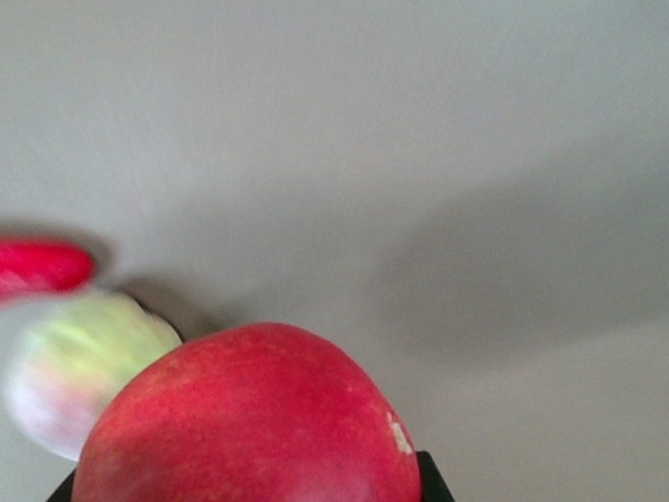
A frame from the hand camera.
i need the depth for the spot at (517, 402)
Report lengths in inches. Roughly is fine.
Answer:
Approximately 10 in.
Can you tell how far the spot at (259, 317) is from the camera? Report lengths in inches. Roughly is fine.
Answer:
Approximately 10 in.
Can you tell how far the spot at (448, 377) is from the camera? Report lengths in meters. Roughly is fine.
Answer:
Approximately 0.25 m.
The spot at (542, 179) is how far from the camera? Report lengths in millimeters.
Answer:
Approximately 220 mm.
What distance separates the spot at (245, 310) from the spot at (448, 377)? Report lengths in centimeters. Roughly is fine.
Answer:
Approximately 10 cm.
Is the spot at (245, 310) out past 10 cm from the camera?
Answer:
Yes.
